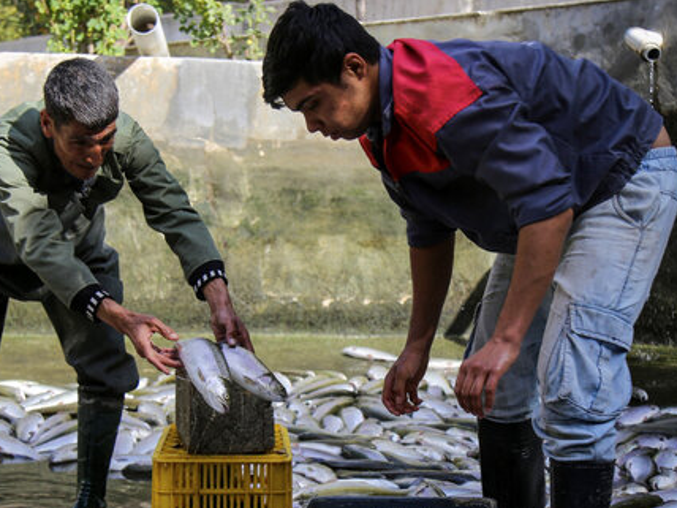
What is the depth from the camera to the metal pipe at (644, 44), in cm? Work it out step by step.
Opposite edges: (623, 41), (664, 41)
Actual size across the view ≈ 27.5 cm
Apparent size = 664 - 623 = 41 px
Focal length ≈ 1040 px
Depth = focal length * actual size / apparent size = 1040 * 27.5 / 41 = 697.6 cm
